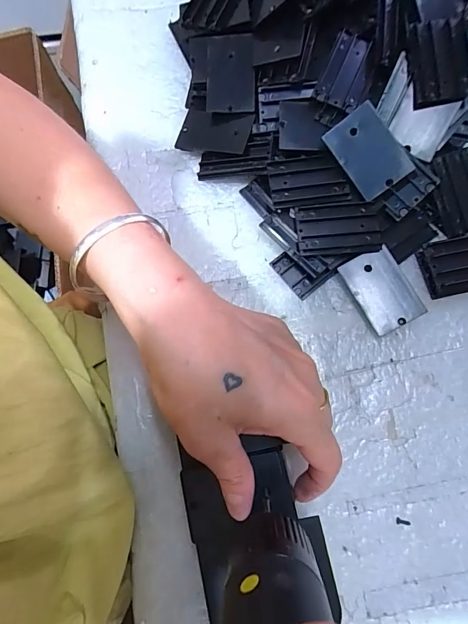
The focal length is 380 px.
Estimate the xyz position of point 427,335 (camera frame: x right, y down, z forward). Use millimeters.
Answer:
(132, 16, 256)

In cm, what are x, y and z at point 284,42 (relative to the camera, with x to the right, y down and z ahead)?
(3.7, -19.6, 27.3)

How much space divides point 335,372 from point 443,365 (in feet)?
0.238

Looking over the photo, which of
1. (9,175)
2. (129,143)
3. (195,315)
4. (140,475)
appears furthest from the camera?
(129,143)

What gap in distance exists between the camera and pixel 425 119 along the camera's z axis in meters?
0.256

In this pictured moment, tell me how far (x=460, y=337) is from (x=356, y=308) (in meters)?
0.073

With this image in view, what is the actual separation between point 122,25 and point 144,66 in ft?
0.162

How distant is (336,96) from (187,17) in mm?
136

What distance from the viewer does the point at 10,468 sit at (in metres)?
0.138

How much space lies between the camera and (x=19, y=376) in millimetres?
155

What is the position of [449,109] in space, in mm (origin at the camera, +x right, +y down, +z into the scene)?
(145, -136, 251)

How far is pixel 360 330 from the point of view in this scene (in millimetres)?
258

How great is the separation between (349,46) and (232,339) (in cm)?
23.4

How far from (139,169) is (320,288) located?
163mm

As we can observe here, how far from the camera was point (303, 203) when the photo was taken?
0.259 metres

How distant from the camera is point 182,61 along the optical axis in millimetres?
315

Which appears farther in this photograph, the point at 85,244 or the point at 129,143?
the point at 129,143

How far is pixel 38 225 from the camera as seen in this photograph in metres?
0.201

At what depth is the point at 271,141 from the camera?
0.898 feet

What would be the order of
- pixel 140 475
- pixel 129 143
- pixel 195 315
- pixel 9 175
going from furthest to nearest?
pixel 129 143 → pixel 140 475 → pixel 9 175 → pixel 195 315

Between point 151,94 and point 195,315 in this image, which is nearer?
point 195,315

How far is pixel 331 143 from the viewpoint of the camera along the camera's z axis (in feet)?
0.846

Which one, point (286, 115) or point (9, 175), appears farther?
point (286, 115)
